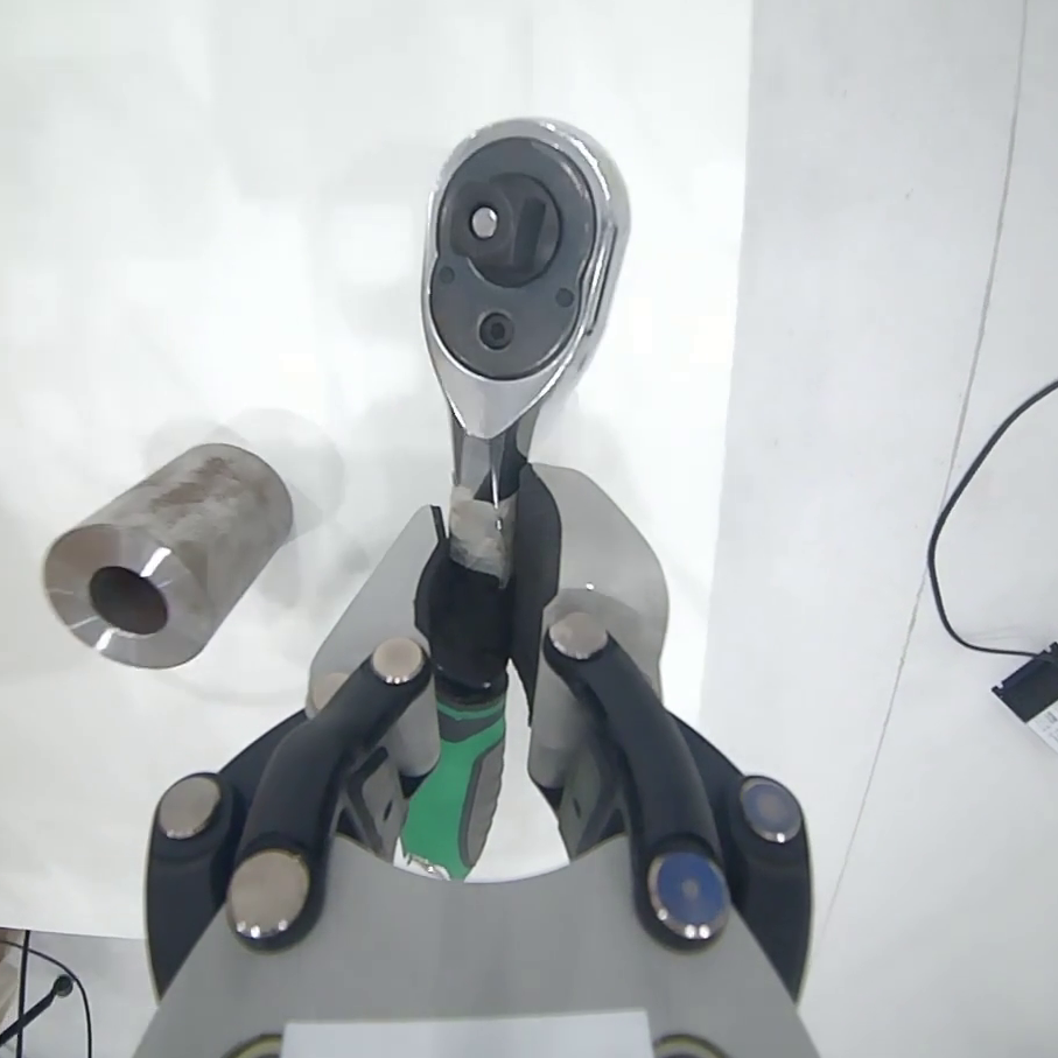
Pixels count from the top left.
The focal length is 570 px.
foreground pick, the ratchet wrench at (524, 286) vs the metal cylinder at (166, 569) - The ratchet wrench.
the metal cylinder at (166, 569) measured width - 3.6cm.
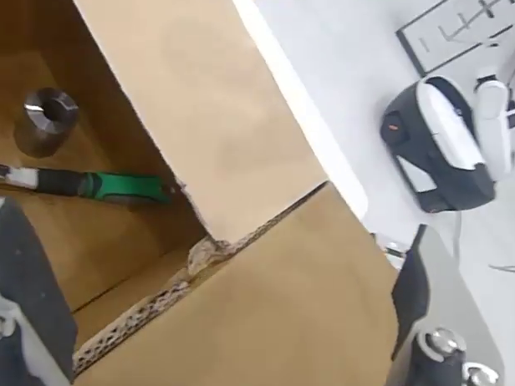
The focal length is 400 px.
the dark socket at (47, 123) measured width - 3.7cm.
